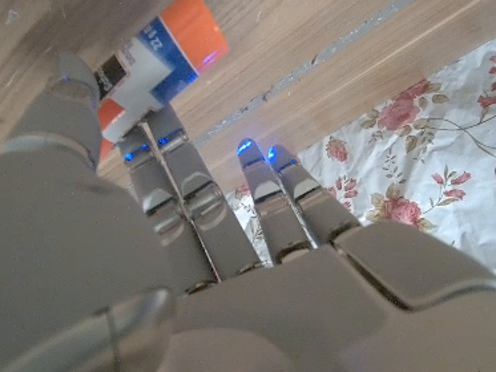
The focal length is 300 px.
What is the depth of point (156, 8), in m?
0.171
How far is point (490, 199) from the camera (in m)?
0.413
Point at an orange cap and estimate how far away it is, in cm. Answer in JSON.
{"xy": [188, 19], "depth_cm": 11.2}
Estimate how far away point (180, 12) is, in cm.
11.2
